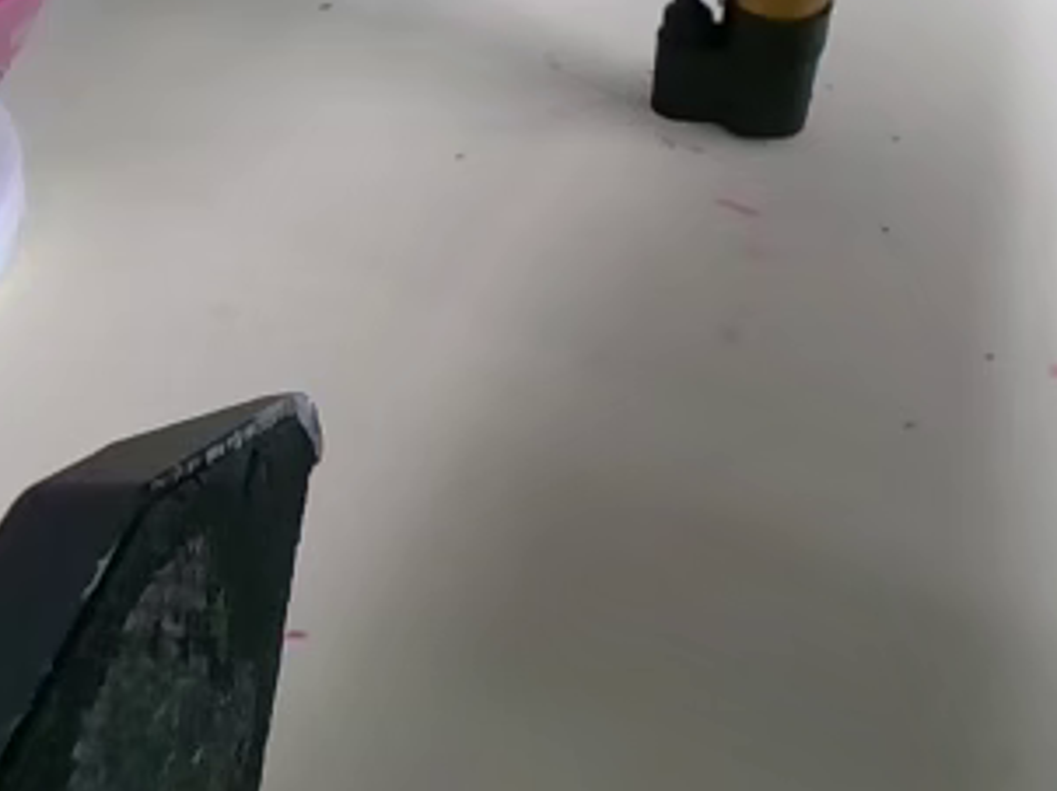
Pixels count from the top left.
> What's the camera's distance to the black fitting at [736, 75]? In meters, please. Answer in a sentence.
The range from the camera to the black fitting at [736, 75] is 0.369 m.
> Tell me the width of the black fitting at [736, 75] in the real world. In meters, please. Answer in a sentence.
The span of the black fitting at [736, 75] from edge to edge is 0.041 m.
